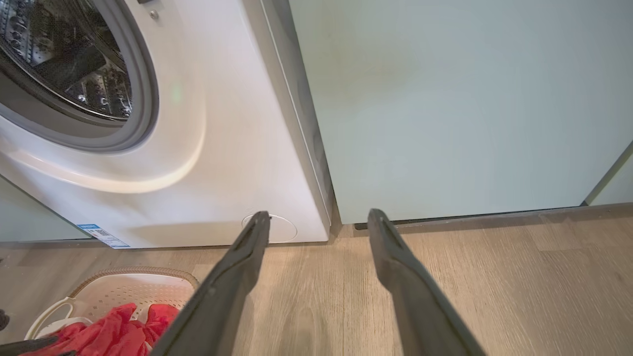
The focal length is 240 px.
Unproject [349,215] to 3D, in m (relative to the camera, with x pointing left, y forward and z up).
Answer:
(-0.061, 0.441, -0.069)

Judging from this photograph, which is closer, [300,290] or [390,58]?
[390,58]

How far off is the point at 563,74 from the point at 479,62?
94 millimetres

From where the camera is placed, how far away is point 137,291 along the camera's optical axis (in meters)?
0.450

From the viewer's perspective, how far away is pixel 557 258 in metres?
0.422

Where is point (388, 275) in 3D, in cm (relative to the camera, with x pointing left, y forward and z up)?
(-2.4, 7.9, -3.2)

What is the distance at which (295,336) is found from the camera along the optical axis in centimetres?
42.3

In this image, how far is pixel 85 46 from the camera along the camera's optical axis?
1.488 ft

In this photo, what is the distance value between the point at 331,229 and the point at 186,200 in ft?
0.996

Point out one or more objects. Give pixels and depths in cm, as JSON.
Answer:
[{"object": "washer", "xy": [222, 148], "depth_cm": 33.5}]

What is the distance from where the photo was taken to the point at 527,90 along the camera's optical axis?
0.839ft

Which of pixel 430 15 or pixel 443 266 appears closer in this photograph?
pixel 430 15

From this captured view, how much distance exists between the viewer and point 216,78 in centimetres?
26.0

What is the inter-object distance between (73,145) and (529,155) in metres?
0.686

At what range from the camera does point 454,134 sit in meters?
0.303

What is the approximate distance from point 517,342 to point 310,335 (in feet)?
1.060

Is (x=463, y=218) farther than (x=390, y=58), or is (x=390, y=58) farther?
(x=463, y=218)

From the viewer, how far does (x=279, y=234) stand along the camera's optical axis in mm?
505
